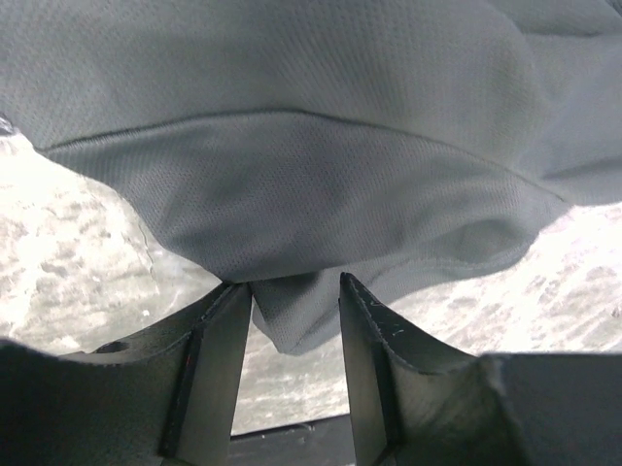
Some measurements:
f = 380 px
<question>Determine whether the spot at pixel column 91, row 199 is positioned farther from the camera than the spot at pixel column 93, row 121. Answer yes or no.</question>
<answer>yes</answer>
<question>Relative to the camera, is the spot at pixel column 430, row 308 nearer than the spot at pixel column 166, row 319? Answer yes or no.</question>
<answer>no</answer>
<question>Could you tell me how far apart the spot at pixel column 93, row 121 and the spot at pixel column 537, row 89 really are? Answer in mm. A rough figure will do.</question>
<answer>approximately 119 millimetres</answer>
<question>Please report the distance between the lens and the spot at pixel column 387, row 109. Answer in mm. A rough figure will do.</question>
<answer>approximately 107 millimetres</answer>
